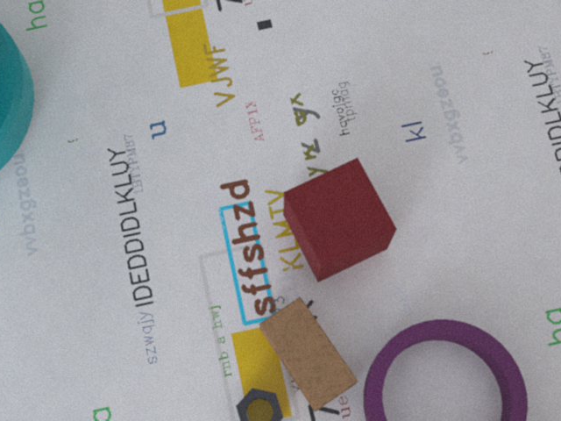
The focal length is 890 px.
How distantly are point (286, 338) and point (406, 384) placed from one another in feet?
0.271

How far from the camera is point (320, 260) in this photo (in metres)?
0.529

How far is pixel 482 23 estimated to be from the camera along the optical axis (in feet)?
2.062

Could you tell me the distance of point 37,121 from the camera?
609 mm

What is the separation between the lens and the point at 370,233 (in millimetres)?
534

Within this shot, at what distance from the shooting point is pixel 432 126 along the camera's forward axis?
60.7cm

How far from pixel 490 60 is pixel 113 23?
0.266m

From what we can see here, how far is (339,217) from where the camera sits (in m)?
0.537

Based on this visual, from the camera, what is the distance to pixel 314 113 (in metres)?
0.610

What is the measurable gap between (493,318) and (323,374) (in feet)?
0.388

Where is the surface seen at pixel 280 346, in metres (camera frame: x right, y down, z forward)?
(0.000, 0.083, 0.541)

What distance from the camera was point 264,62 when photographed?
0.621 metres

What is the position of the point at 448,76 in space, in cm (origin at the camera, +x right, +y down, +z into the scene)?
(11.6, -9.2, 61.7)

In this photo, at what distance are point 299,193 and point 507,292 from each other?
15.2 cm

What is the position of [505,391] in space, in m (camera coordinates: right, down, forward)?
(0.136, 0.110, 0.545)

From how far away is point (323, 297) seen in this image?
1.884ft
